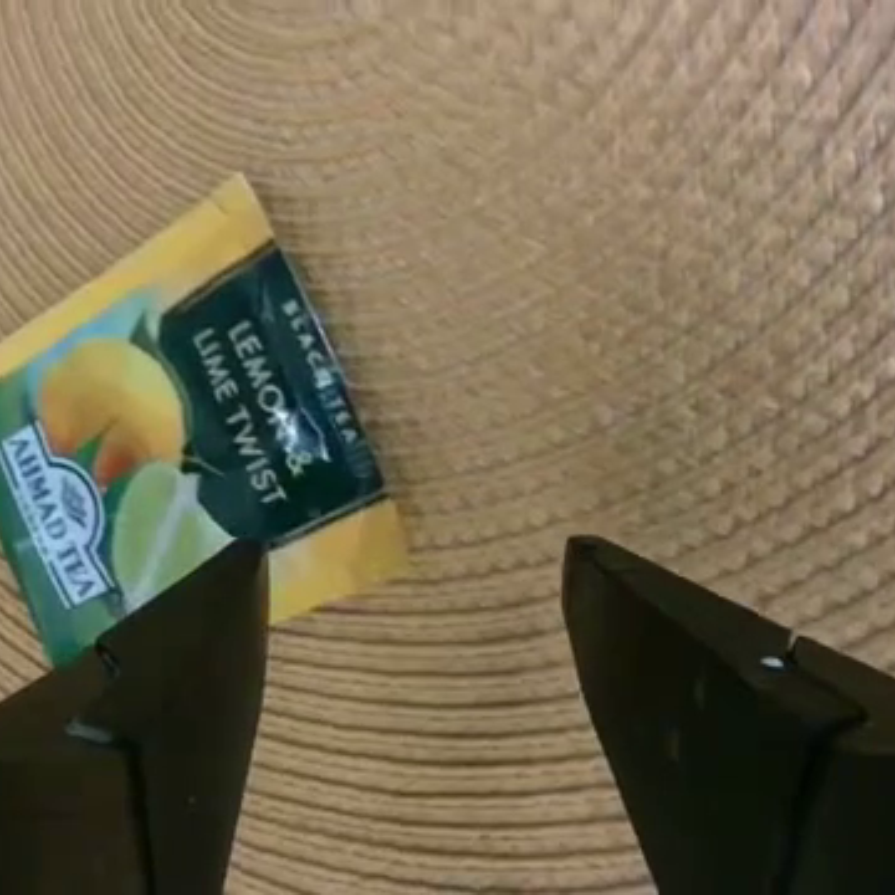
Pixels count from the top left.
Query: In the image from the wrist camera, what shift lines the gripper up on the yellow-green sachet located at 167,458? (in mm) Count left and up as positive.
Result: (+42, +5)
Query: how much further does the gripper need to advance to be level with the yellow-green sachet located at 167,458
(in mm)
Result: 32
